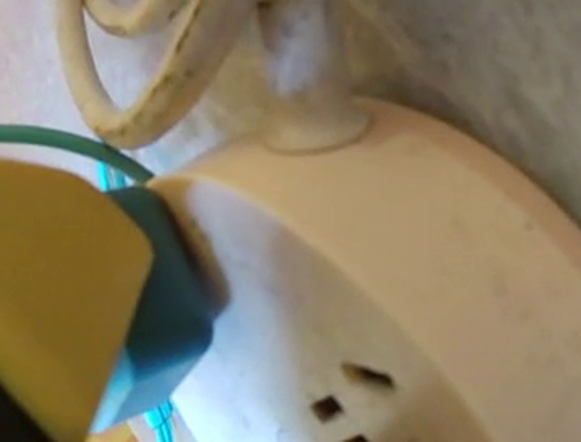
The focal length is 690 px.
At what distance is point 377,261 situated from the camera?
7.1 cm

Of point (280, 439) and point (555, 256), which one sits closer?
point (555, 256)

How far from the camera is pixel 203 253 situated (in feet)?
0.301

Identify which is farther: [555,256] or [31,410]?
[555,256]

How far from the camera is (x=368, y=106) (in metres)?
0.090

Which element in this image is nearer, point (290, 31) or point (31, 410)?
point (31, 410)

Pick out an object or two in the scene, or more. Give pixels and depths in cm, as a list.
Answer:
- round socket [429,327]: 6.7 cm

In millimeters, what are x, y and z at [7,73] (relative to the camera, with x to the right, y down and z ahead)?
(-145, -72, 320)

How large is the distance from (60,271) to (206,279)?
0.104 feet

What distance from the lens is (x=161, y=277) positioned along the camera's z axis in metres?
0.087

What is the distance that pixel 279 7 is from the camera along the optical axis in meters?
0.077

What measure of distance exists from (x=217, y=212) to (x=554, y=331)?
4.3 centimetres

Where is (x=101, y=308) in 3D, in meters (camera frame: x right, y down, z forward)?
(-0.019, 0.009, 0.065)

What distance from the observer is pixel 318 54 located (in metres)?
0.080

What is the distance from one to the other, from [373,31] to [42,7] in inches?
6.63

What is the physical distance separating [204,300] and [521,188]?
44 millimetres

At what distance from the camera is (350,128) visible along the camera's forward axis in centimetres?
8.3

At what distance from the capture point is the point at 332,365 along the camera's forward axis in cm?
7.9
